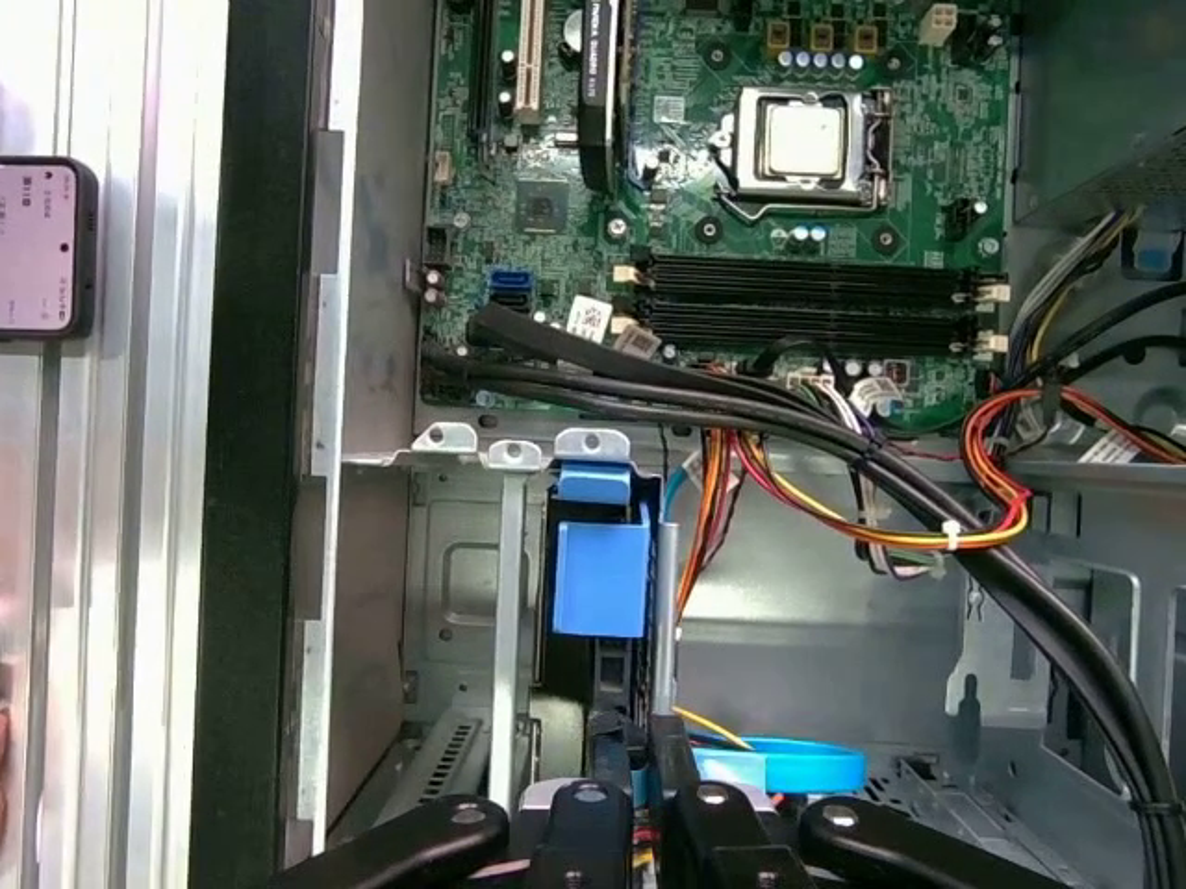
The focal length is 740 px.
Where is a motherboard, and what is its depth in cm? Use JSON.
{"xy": [677, 180], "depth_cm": 30.8}
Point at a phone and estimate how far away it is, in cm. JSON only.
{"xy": [47, 193], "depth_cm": 31.5}
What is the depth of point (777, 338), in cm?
30.4
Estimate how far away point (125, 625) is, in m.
0.331
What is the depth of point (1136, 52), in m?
0.246
